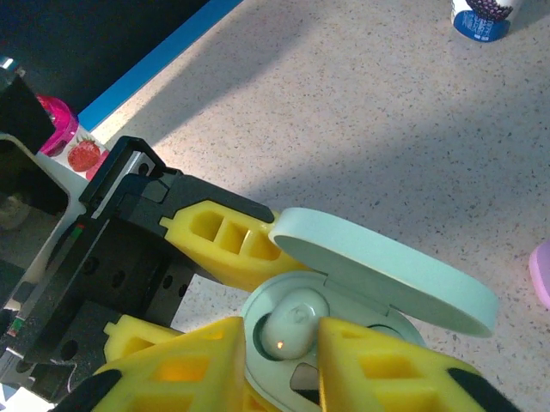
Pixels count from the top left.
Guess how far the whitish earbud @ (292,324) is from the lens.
Maybe 0.097 metres.

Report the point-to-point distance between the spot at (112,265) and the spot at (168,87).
Somewhere around 0.443 metres.

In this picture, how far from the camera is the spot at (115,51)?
About 0.539 metres from the camera.

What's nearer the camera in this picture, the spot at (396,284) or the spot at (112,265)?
I'd say the spot at (396,284).

